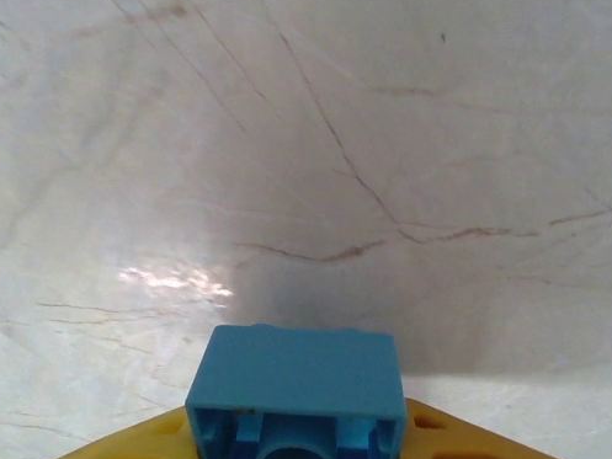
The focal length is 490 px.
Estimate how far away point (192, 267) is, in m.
0.104
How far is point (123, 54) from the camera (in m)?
0.088
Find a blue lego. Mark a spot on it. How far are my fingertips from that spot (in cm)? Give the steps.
Where the fingertips would meet: at (297, 431), depth ≈ 9.3 cm
Blue lego: at (297, 410), depth ≈ 6.7 cm
Forward = object depth − fingertip depth = 6.7 − 9.3 = -2.6 cm
Right of the fingertips ≈ 0.0 cm
Down from the fingertips ≈ -1.3 cm
Distance = √(forward² + right² + down²) = √((-2.6)² + 0.0² + (-1.3)²) = 2.9 cm
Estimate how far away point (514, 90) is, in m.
0.079
